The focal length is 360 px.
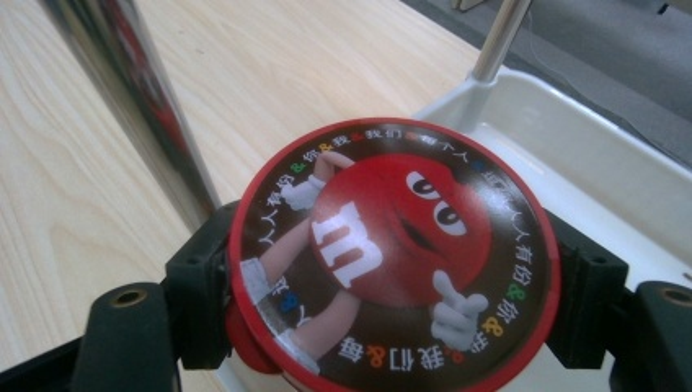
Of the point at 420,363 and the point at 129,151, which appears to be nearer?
the point at 420,363

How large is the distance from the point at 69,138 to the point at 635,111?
143.3 centimetres

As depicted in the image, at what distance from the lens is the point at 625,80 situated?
3.888ft

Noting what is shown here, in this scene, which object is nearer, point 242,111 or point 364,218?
point 364,218

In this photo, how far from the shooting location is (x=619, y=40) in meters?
1.292

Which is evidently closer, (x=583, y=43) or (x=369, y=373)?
(x=369, y=373)

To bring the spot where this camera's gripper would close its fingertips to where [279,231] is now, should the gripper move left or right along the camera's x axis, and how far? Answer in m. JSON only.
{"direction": "left", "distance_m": 0.022}

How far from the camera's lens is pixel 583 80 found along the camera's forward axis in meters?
1.163

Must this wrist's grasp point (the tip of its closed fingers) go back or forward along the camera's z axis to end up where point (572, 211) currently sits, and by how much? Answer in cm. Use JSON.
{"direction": "forward", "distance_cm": 8.0}

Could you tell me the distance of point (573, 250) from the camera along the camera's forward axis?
0.241 feet

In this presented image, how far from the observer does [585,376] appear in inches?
6.03

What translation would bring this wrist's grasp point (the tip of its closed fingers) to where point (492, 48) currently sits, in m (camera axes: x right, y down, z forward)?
(0.057, -0.073, 0.047)

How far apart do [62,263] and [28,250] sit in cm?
2.1

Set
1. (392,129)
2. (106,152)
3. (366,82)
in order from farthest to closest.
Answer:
(366,82)
(106,152)
(392,129)

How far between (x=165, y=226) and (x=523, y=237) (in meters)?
0.192

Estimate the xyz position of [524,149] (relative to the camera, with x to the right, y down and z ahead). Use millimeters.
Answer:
(104, -27, 206)

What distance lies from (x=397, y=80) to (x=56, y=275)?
25.5 cm

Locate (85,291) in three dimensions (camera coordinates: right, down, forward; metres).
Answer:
(-0.135, 0.050, 0.183)

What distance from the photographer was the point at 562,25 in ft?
4.265

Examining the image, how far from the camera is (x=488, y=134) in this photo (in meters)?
0.211

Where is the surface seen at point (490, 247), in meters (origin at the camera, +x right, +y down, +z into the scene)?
(0.031, 0.011, 0.074)

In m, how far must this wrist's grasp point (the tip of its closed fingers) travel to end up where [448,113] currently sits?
0.113

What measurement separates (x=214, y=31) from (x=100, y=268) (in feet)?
0.668

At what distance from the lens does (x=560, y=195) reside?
0.645ft

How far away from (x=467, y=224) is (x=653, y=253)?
17.3cm

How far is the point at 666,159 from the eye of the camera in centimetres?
16.4

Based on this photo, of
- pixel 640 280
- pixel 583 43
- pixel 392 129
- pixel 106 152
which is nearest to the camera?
pixel 392 129
